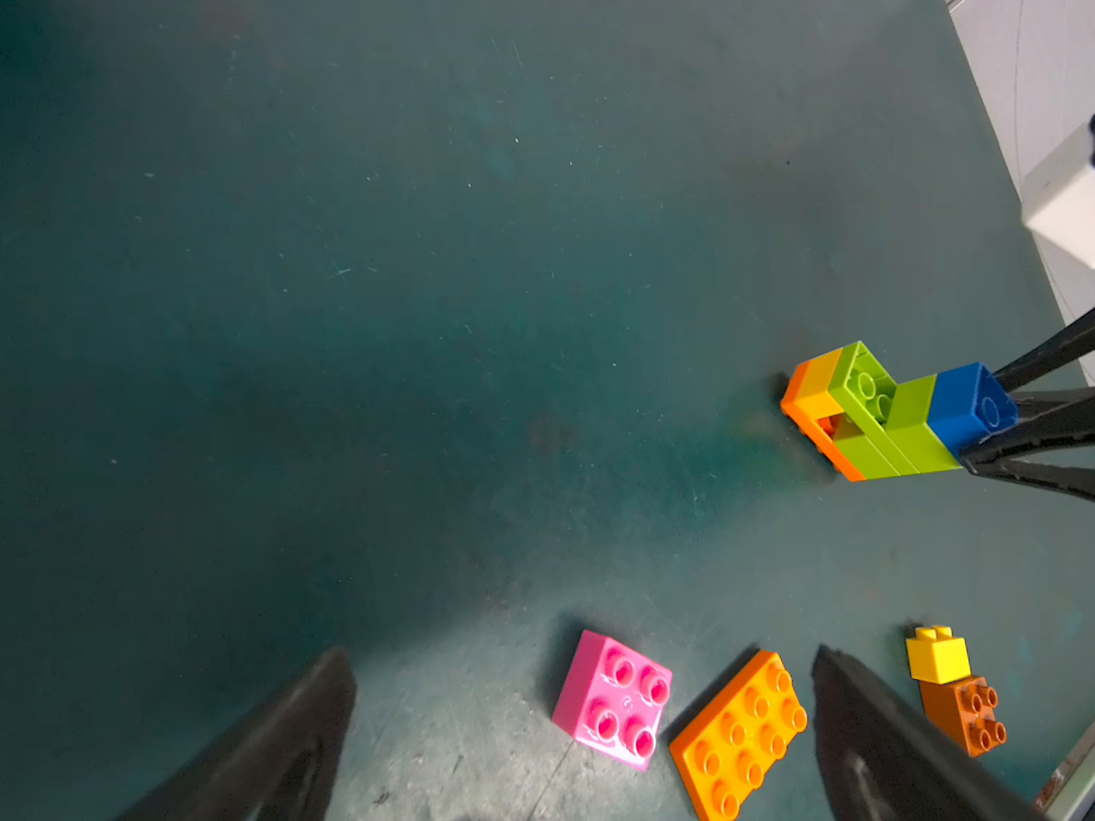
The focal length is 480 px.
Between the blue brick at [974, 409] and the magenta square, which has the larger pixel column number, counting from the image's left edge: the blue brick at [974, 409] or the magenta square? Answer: the blue brick
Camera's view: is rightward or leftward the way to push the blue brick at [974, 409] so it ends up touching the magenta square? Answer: leftward
